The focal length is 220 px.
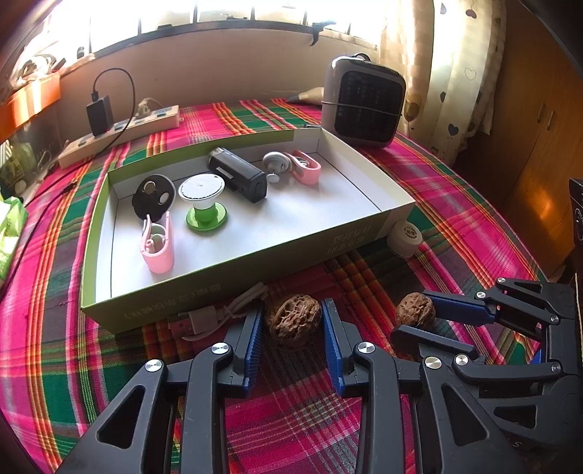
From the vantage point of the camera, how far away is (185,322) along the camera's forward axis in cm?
10.0

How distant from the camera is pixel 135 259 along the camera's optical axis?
13.6cm

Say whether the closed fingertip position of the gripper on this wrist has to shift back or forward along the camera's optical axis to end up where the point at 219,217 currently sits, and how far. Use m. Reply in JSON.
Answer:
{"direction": "forward", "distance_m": 0.035}

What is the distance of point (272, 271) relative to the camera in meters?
0.129

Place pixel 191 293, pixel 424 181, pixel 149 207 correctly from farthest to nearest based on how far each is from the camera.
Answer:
1. pixel 424 181
2. pixel 149 207
3. pixel 191 293

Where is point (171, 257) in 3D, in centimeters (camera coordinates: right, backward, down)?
(-8.0, -13.5, 0.6)

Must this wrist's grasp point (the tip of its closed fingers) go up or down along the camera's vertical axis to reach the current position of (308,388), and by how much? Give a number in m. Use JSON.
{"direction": "down", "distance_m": 0.039}

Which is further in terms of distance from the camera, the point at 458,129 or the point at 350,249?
the point at 458,129

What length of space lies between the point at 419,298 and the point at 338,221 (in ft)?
0.303

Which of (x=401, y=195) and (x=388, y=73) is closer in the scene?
(x=401, y=195)

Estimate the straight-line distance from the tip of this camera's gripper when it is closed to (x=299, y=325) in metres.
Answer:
0.031

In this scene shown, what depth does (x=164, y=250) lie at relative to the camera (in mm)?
125

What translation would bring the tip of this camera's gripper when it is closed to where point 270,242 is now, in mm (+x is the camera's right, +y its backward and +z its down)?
(-15, -31, -39)

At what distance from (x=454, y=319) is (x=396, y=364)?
82 millimetres

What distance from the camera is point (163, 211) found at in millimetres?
154

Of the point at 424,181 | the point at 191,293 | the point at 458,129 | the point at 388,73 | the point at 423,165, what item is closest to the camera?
the point at 191,293

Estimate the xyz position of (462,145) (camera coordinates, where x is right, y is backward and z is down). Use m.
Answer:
(0.717, -0.666, -0.430)

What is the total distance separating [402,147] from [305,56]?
0.370 meters

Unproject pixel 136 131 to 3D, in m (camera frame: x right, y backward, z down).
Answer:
(-0.257, -0.269, -0.194)

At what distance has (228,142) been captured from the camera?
198mm

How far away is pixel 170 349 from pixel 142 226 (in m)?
0.106

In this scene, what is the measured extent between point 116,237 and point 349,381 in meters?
0.191

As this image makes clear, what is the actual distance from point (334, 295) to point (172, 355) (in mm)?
106

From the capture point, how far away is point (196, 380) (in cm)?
5.9

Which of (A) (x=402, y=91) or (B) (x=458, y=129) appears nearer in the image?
(A) (x=402, y=91)

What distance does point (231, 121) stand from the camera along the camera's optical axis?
1.078 ft

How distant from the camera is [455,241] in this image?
0.635 feet
